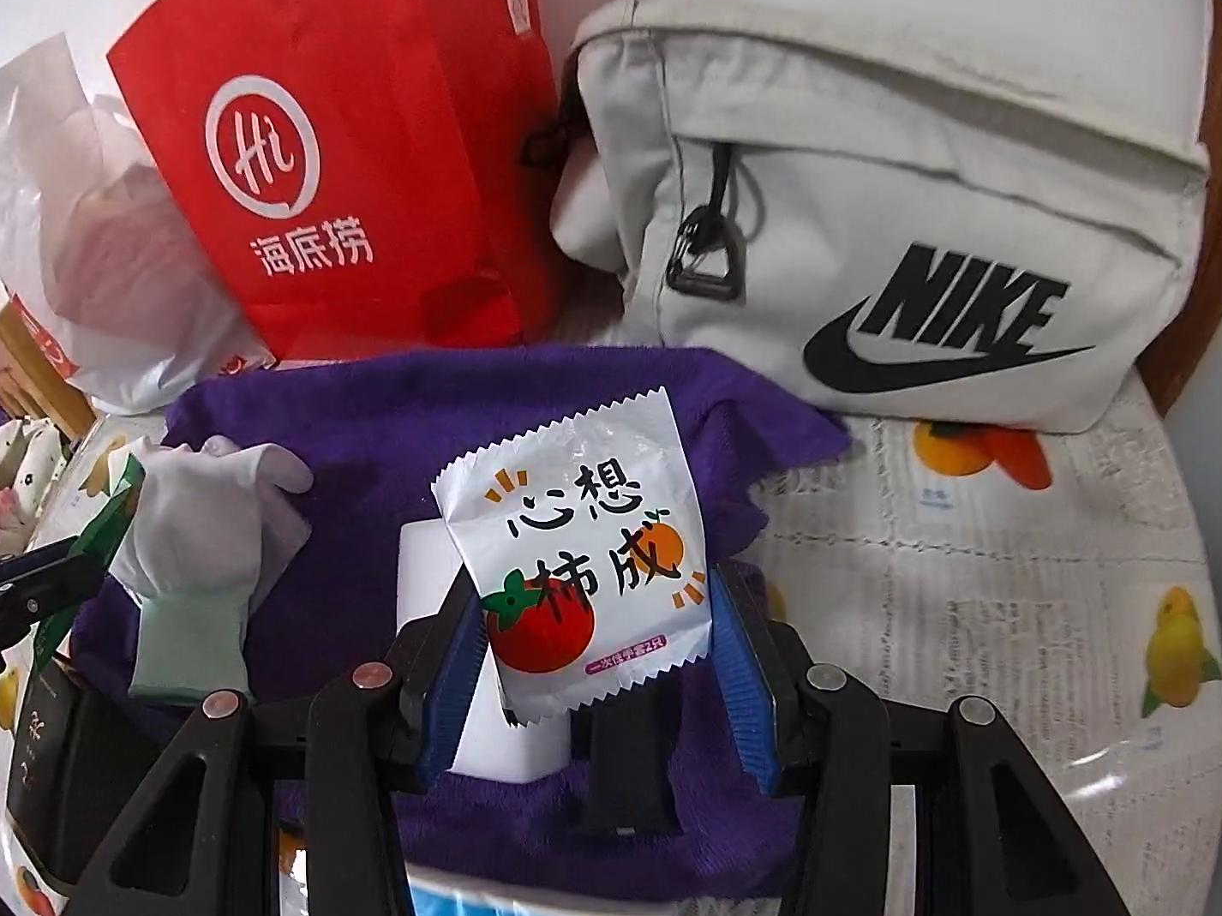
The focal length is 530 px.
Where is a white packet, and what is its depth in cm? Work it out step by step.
Location: (581, 527)
Edges: (544, 426), (629, 688)
Apparent size = √((629 - 544)² + (688 - 426)²) = 275 px
Actual size ≈ 6.0 cm
Distance = focal length × actual size / apparent size = 530 × 6.0 / 275 = 11.6 cm
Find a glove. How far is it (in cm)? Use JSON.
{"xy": [204, 510], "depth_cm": 19.2}
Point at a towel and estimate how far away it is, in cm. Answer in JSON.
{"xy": [418, 407], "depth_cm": 25.9}
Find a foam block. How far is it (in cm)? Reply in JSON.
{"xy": [427, 570], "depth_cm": 15.4}
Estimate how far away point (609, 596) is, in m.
0.105
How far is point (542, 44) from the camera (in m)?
0.224
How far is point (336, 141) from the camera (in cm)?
18.8
